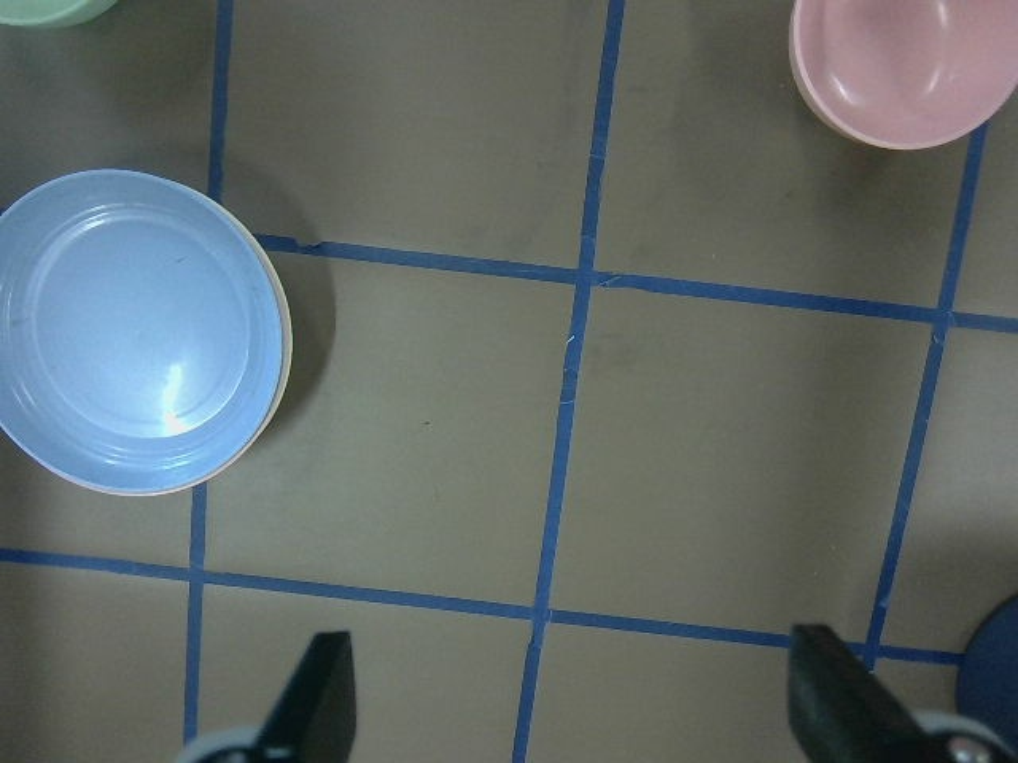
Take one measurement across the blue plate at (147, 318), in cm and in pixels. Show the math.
Actual span ~ 20.2 cm
Edges: (144, 175), (144, 493)
Span in the image = 493 - 175 = 318 px
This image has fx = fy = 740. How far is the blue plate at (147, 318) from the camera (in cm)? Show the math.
Depth = focal length * actual span / span in the image = 740 * 20.2 / 318 = 47.0 cm
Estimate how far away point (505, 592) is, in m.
0.524
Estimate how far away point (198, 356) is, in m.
0.493
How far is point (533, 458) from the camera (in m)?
0.507
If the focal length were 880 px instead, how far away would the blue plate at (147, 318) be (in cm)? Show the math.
Depth = focal length * actual span / span in the image = 880 * 20.2 / 318 = 55.9 cm
